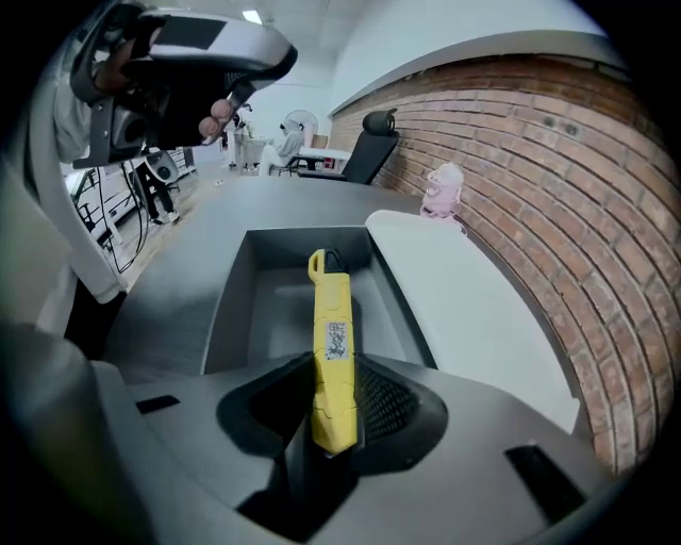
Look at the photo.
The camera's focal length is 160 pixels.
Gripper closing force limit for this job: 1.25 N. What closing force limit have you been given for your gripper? My gripper's closing force limit is 1.25 N.
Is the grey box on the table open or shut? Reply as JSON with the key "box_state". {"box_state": "open"}
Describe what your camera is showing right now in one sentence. My gripper is holding a yellow tool over an open grey box on a dark table, with a brick wall on the right and an office-like room behind.
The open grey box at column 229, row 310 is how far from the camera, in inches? Depth: 4.0 inches.
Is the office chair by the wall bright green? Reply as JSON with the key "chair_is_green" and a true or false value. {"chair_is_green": false}
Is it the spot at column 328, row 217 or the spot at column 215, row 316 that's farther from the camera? The more distant is the spot at column 328, row 217.
